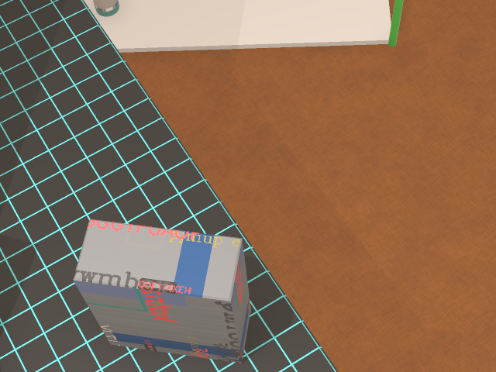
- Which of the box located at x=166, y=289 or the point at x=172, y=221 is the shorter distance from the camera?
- Should be the box located at x=166, y=289.
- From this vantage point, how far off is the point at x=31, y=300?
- Its depth is about 0.474 metres.
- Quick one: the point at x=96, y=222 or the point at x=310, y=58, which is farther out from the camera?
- The point at x=310, y=58 lies farther out.
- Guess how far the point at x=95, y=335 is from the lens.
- The point at x=95, y=335 sits about 0.462 metres away.
